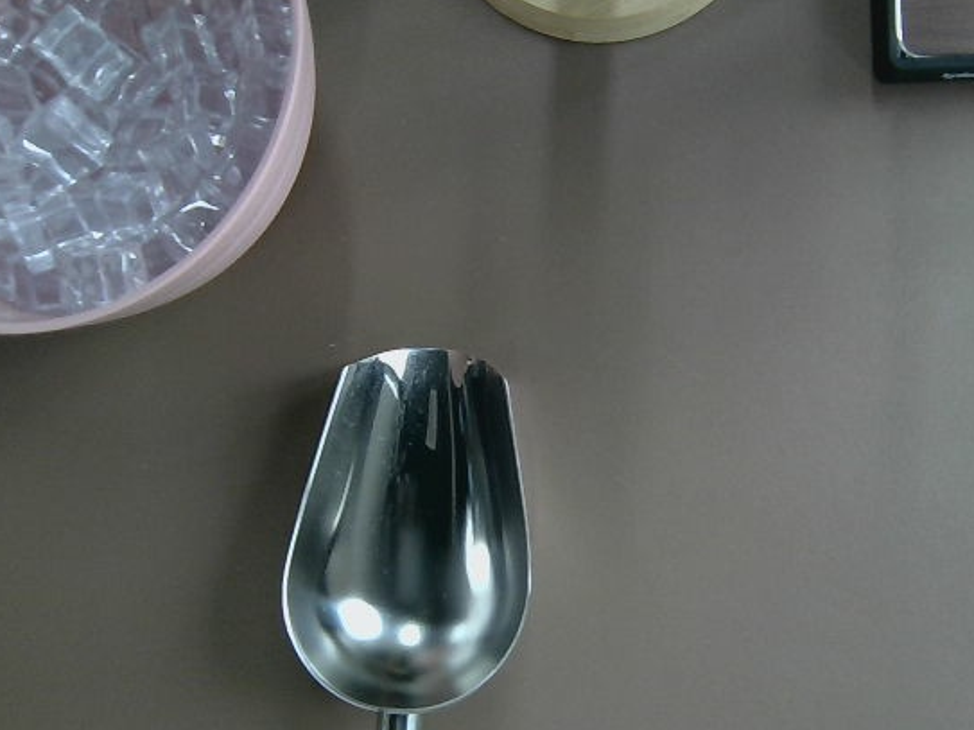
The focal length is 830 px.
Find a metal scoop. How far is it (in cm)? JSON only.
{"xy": [406, 567], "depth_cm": 34.7}
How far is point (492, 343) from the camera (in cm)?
36.9
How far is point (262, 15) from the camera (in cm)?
32.9
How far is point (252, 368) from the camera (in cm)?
36.9
